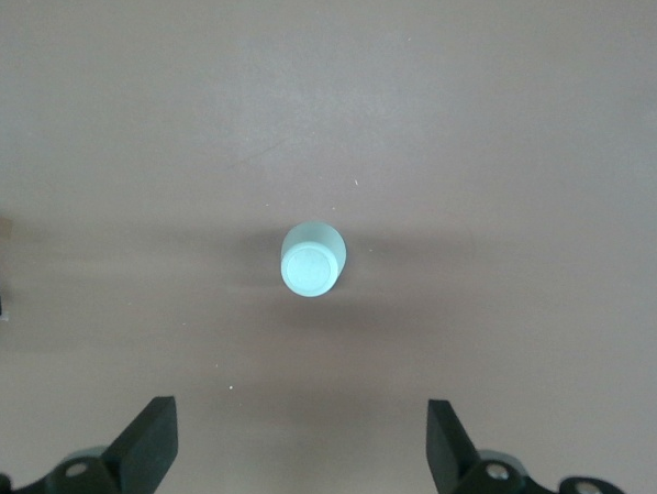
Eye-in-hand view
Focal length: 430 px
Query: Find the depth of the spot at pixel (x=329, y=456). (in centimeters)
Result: 55.2
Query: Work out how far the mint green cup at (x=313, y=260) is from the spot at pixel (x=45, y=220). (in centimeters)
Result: 33.0
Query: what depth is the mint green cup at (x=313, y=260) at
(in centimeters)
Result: 41.6
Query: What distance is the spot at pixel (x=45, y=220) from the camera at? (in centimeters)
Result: 49.9
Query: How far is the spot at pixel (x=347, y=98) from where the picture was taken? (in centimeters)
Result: 46.5
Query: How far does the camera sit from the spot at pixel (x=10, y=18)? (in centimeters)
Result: 45.6
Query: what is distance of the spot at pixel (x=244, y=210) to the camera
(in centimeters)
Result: 49.2
